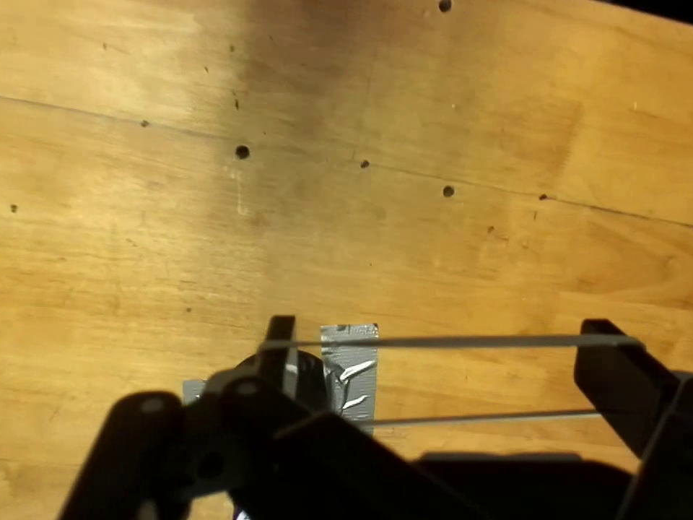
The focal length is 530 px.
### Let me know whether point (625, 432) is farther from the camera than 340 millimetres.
no

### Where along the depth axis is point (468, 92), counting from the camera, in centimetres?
38 centimetres

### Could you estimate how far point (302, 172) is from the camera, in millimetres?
392 millimetres

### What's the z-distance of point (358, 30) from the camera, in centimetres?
36 centimetres

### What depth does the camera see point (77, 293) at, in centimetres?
41 centimetres

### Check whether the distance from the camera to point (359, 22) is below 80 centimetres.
yes

